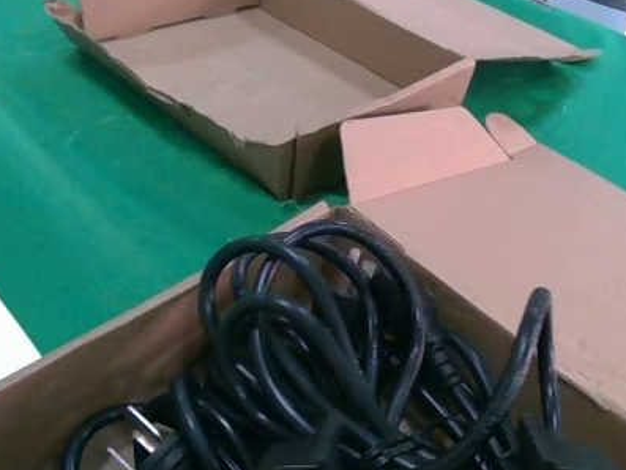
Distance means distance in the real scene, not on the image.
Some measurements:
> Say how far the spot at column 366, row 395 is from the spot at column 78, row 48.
40.0cm or so.
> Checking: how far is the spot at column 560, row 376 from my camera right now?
It's roughly 24.4cm from the lens.
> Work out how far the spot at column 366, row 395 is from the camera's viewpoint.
About 21.1cm from the camera.
